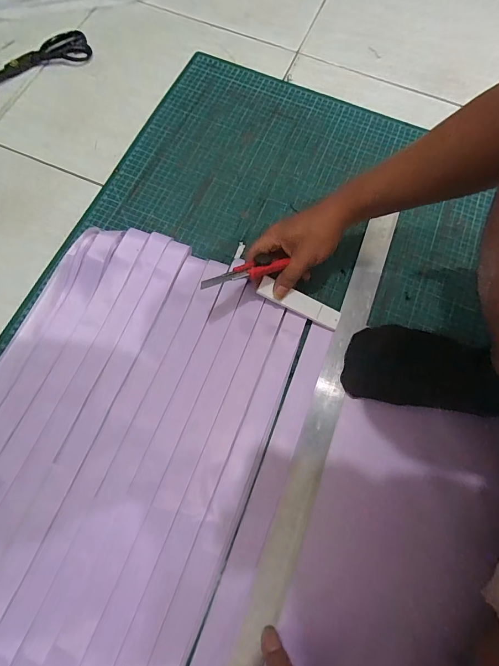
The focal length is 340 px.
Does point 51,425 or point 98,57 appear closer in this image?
point 51,425

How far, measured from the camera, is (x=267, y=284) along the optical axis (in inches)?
16.99

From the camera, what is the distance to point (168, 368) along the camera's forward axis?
0.44 meters

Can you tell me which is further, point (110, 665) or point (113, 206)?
point (113, 206)

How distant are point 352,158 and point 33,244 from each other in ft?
1.64

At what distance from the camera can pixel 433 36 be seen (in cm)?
59.8

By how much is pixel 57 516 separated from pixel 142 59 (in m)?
0.71

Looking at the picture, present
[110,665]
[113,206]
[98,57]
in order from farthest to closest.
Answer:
[98,57] → [113,206] → [110,665]

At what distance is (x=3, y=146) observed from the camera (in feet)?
1.68

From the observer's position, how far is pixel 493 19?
2.043 feet

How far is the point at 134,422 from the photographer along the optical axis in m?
0.43

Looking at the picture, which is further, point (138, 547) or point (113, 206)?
point (113, 206)

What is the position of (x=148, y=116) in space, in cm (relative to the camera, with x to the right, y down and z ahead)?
(-16.8, -36.3, 53.2)

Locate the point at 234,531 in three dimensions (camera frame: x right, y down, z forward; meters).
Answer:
(-0.017, 0.215, 0.410)

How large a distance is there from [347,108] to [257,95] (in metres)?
0.16

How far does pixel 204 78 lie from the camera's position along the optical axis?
54.7 cm

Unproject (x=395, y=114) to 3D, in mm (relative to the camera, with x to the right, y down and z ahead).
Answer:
(252, -381, 551)

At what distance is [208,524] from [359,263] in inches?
14.92

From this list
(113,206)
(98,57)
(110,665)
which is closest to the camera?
(110,665)

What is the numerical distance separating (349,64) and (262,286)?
48.5 centimetres

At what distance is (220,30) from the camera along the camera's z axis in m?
0.58

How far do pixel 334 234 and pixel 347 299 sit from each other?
0.349 ft

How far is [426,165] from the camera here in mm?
337
